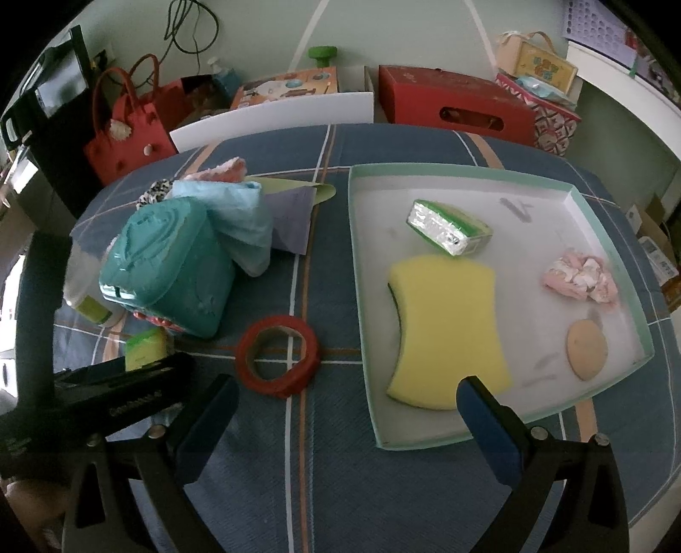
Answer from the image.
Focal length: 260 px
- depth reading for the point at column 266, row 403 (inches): 6.3
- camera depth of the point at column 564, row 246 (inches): 8.0
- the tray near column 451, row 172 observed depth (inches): 8.9
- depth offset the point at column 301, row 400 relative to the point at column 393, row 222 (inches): -2.4
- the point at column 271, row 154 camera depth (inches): 12.0
